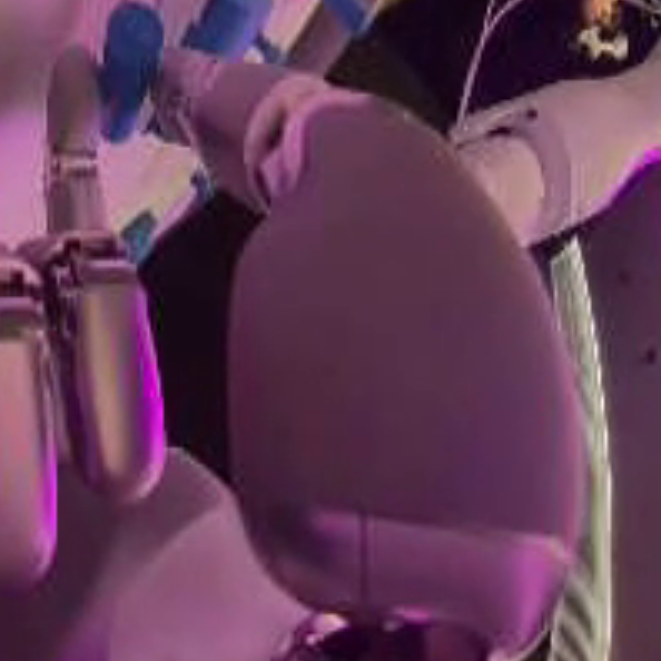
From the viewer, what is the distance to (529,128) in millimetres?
416

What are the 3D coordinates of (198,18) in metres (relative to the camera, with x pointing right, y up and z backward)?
(-0.039, 0.081, -0.126)

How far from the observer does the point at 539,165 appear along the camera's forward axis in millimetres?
416

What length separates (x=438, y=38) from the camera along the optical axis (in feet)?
8.553

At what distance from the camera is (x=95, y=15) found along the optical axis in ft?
0.323

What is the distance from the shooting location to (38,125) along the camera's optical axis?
0.382 ft

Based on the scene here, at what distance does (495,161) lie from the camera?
403 mm

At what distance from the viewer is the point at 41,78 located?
0.335ft

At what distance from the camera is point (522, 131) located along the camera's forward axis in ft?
1.368

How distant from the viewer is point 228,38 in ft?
0.433
